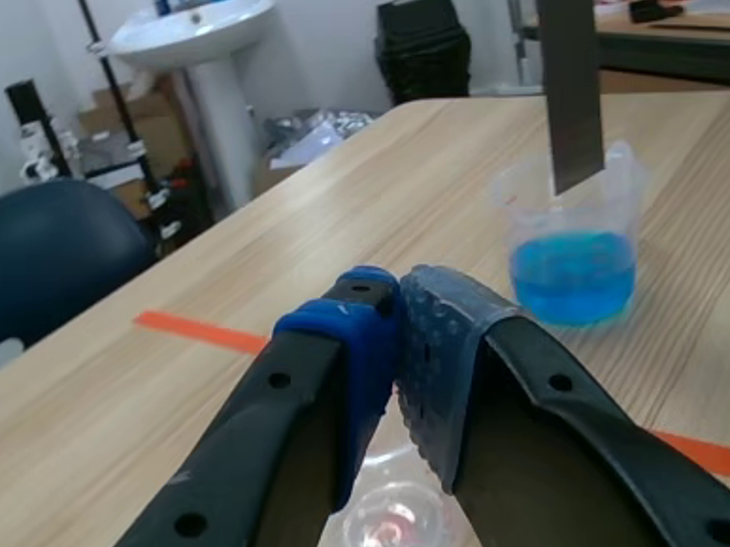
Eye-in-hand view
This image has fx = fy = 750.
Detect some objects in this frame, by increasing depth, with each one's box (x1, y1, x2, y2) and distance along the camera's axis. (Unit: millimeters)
- clear plastic cup: [490, 141, 647, 324], 434 mm
- cardboard box: [253, 157, 304, 196], 2576 mm
- cardboard box: [77, 77, 196, 177], 2676 mm

